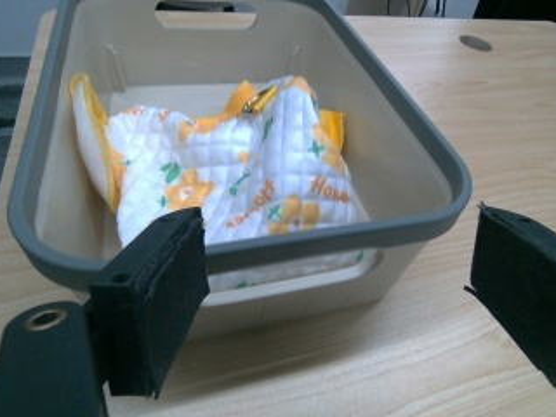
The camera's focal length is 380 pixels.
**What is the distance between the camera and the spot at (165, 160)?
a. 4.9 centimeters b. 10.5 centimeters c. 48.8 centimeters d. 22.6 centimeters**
d

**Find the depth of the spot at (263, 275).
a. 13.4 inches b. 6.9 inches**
b

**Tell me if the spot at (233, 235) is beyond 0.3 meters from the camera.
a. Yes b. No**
b

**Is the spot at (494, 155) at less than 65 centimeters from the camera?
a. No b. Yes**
b

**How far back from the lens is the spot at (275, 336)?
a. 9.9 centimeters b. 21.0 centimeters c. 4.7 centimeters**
b

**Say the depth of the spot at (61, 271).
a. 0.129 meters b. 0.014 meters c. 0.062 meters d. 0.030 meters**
a

